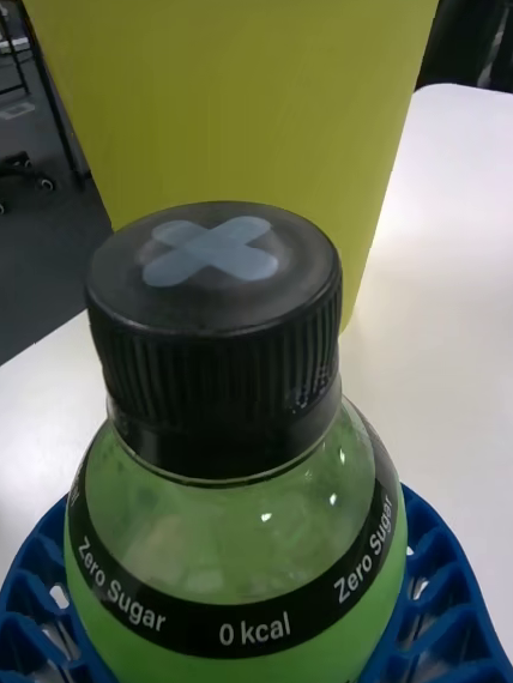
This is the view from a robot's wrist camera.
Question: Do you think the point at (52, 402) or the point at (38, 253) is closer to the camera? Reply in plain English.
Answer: Should be the point at (52, 402).

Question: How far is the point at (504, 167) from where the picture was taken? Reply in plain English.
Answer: Looks like 495mm.

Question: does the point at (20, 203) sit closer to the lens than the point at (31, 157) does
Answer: yes

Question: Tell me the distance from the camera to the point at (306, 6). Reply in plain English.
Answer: Estimated at 152mm.

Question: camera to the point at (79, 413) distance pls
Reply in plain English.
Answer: The depth is 294mm.

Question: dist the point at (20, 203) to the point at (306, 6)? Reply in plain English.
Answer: Close to 2056mm.

